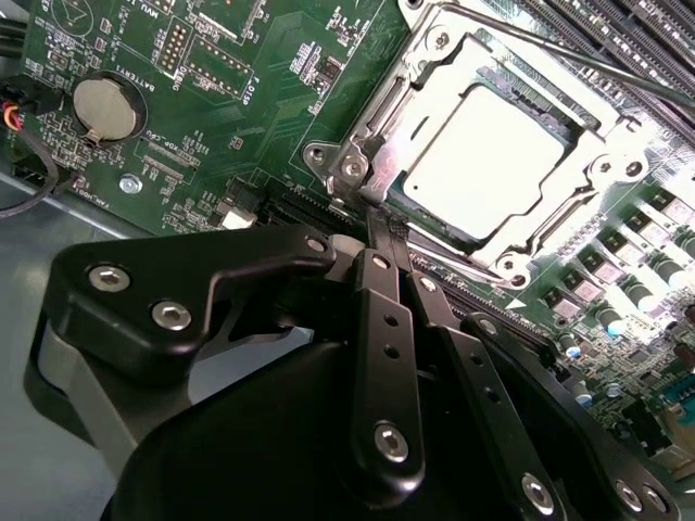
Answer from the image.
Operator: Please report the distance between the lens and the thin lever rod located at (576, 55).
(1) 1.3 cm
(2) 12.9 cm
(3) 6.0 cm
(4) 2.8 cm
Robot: 2
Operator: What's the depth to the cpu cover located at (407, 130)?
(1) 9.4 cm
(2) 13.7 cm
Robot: 2
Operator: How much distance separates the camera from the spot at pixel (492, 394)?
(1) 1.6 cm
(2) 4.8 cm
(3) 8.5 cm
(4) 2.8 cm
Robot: 3
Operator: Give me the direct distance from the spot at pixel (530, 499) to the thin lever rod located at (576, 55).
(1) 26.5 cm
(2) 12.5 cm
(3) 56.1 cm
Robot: 2
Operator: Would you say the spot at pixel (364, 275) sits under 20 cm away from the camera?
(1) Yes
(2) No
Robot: 1
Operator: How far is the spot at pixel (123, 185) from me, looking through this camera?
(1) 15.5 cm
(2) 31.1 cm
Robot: 1
